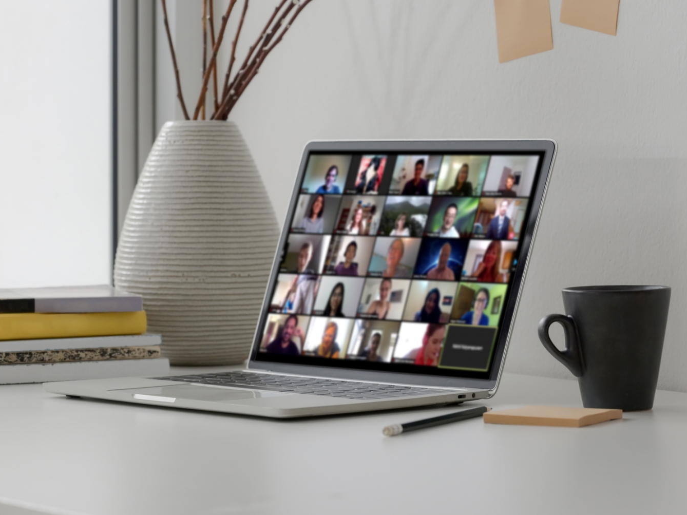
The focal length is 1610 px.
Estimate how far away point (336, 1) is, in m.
1.662
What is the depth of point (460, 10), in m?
1.515
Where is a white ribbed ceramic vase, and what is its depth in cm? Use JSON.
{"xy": [200, 243], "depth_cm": 150.3}
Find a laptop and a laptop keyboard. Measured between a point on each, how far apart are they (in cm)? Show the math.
Laptop: pixel (378, 282), depth: about 137.3 cm
Laptop keyboard: pixel (304, 386), depth: about 128.4 cm
Offset in the image plane: about 10.2 cm
Depth offset = 137.3 - 128.4 = 8.9 cm
Straight-line distance = sqrt(offset in the image plane^2 + depth offset^2) = sqrt(10.2^2 + 8.9^2) = 13.5 cm
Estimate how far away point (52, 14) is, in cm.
202.8
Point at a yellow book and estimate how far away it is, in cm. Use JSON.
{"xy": [10, 324], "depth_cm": 137.1}
